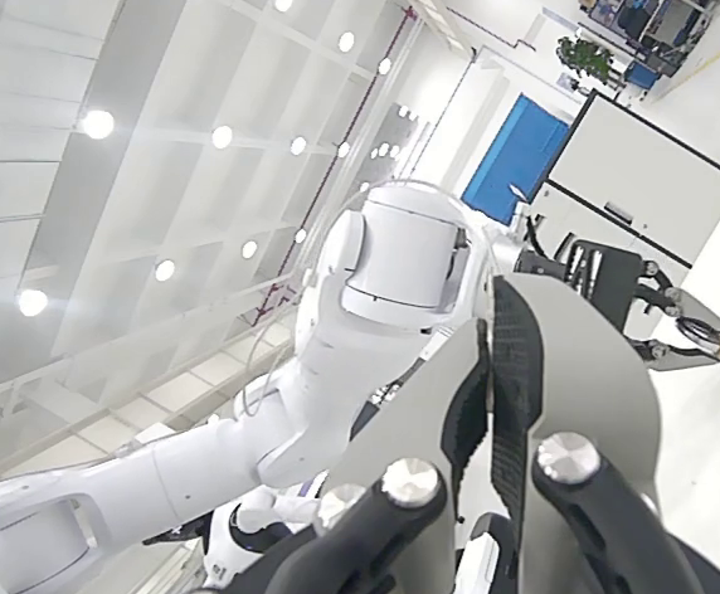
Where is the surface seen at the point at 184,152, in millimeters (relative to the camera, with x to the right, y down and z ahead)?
(-1534, -1321, 5760)

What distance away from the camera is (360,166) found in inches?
311.73

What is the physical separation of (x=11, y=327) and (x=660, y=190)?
4.937 m

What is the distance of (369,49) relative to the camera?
746.1cm

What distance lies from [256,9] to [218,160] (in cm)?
147.3

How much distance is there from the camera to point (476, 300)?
1.443ft

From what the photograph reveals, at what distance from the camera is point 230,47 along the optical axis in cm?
555.5

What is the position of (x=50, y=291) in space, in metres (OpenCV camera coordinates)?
(-2.523, -0.055, 5.367)

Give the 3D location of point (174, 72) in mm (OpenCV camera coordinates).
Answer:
(-1475, -1854, 5209)

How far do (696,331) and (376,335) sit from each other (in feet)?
0.800

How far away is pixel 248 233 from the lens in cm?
736.2

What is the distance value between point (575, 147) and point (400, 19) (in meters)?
5.697

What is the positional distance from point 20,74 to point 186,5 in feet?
4.858

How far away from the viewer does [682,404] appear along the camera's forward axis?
1.580 feet

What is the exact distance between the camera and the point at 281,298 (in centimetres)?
821.7

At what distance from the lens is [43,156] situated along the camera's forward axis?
14.757 ft

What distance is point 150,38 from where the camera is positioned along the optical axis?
4791 millimetres
